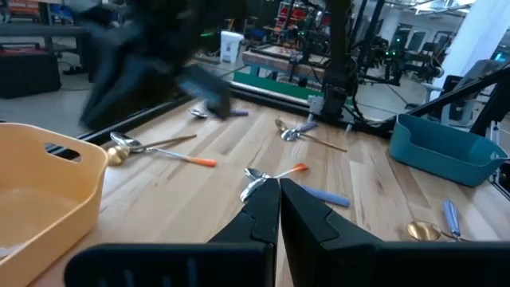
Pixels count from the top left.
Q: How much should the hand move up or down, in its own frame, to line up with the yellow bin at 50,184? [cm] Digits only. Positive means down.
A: 8.6
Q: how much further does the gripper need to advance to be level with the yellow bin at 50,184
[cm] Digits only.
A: 16.3
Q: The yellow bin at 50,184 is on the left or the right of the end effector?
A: left
